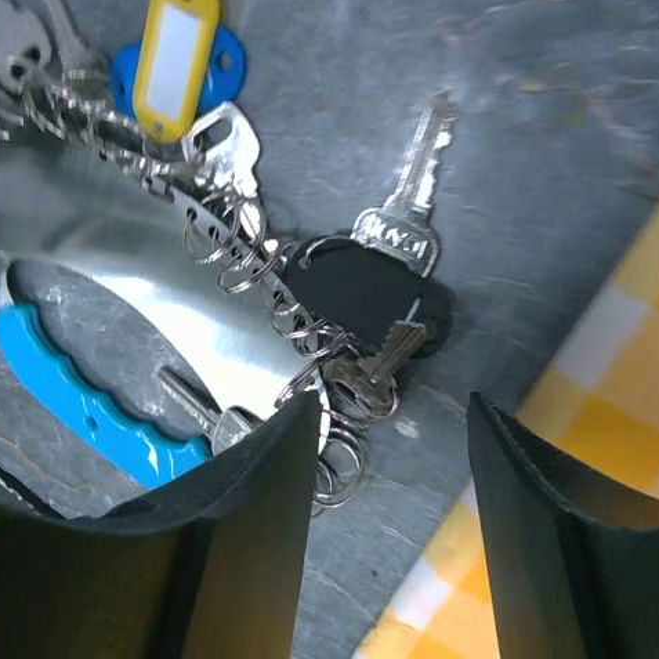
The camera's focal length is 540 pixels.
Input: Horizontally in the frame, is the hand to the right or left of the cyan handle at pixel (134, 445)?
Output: Right.
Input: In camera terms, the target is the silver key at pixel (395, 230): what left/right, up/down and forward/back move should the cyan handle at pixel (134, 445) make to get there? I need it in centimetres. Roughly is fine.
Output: 10 cm to the right, 7 cm up and 6 cm back.
